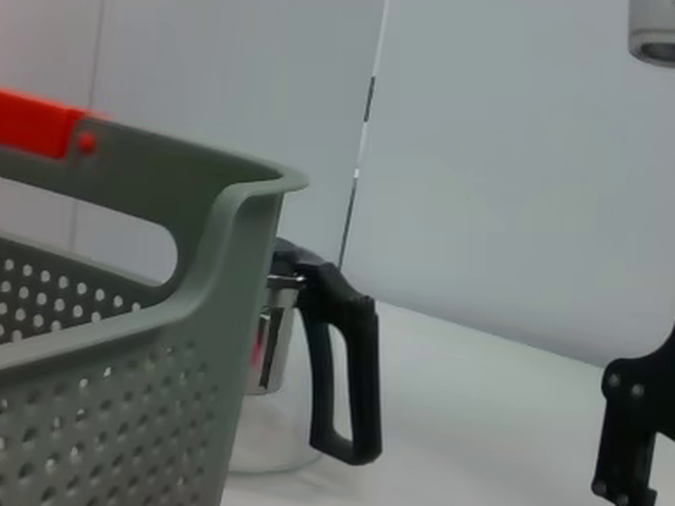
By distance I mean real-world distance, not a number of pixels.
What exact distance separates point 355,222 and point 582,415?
32.3 centimetres

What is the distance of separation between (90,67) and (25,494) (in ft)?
1.321

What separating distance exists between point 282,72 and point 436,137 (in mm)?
194

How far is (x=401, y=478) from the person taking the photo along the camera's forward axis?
633mm

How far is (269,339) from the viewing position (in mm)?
606

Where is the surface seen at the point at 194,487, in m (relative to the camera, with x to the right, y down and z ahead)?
(-0.050, 0.082, 0.380)

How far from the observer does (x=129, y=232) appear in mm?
739

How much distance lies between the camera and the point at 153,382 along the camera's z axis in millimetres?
337

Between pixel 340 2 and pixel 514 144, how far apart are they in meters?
0.201

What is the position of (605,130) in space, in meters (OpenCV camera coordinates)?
(0.232, -0.106, 0.916)

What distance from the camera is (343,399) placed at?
704 mm

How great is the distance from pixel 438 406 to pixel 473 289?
0.807 ft

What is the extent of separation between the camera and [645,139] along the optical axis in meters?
0.903

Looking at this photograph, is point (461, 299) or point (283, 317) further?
point (461, 299)

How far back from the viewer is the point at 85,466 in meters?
0.316

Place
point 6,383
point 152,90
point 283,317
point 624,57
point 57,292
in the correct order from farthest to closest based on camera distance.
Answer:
point 624,57 → point 152,90 → point 283,317 → point 57,292 → point 6,383

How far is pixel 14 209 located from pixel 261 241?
0.312 m

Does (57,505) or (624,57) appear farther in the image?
(624,57)

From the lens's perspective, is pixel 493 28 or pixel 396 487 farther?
pixel 493 28

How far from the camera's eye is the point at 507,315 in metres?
0.981

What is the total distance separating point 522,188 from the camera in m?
0.954

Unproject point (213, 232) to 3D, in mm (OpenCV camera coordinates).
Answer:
(-39, -6, 341)

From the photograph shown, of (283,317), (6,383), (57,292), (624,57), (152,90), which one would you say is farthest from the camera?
(624,57)
